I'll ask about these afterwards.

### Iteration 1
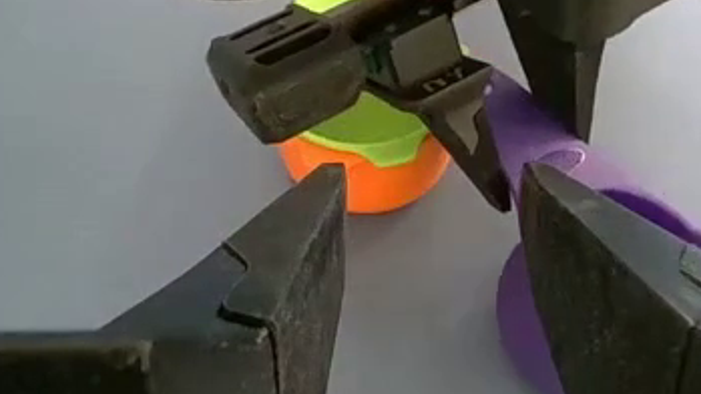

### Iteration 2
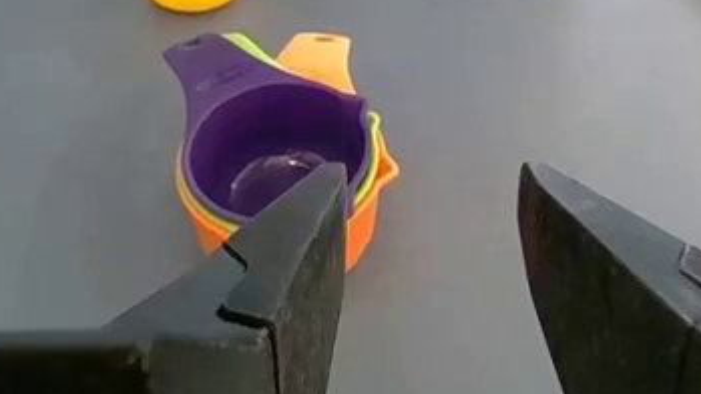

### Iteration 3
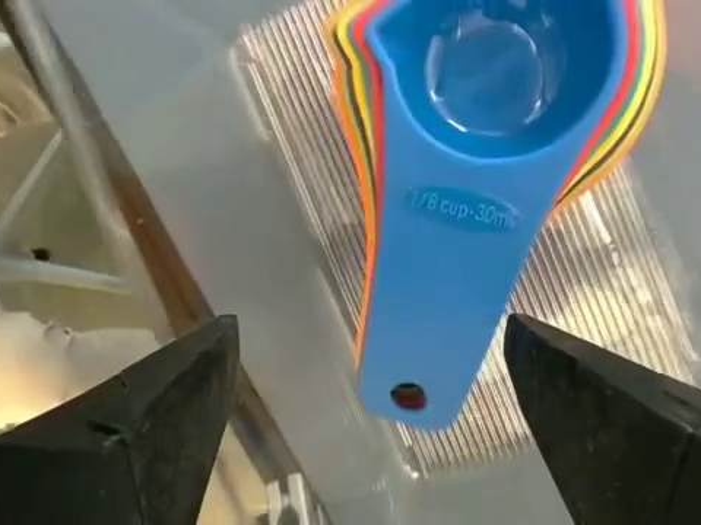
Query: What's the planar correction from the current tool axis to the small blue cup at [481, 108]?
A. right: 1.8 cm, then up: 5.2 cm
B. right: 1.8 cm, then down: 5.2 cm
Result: A
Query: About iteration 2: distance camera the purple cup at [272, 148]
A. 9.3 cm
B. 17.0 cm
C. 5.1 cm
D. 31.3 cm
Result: D
